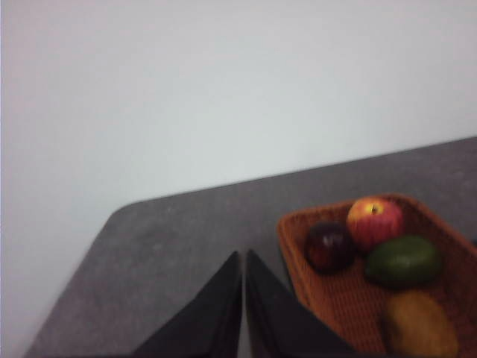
1. I'd like to know the width of the green fruit seen at (406, 261). I need it in centimetres.
Somewhere near 5.2 cm.
2. Do you know how wide the red fruit seen at (375, 221) is? I need it in centimetres.
I'd estimate 6.7 cm.
3. Could you tell me whether the dark purple fruit seen at (329, 244) would fit into a gap 3 cm wide? Return a boolean.
False
